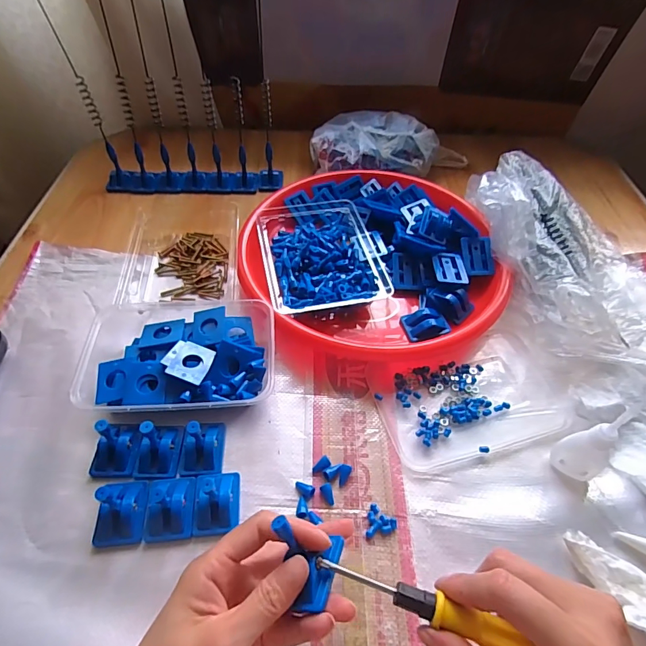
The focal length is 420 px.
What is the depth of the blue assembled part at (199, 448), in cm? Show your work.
Edge pixels: (196, 421), (196, 476)
True size ≈ 4.4 cm
Size in the image = 476 − 421 = 55 px
Distance = focal length × true size ÷ size in the image = 420 × 4.4 ÷ 55 = 33.6 cm
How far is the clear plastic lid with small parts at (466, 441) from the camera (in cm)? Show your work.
Edge pixels: (400, 461), (566, 388)
True size ≈ 16.7 cm
Size in the image = √((566 − 400)² + (461 − 388)²) = 181 px
Distance = focal length × true size ÷ size in the image = 420 × 16.7 ÷ 181 = 38.8 cm
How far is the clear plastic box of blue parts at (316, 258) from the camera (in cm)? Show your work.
Edge pixels: (267, 286), (385, 263)
True size ≈ 13.9 cm
Size in the image = √((385 − 267)² + (286 − 263)²) = 120 px
Distance = focal length × true size ÷ size in the image = 420 × 13.9 ÷ 120 = 48.6 cm
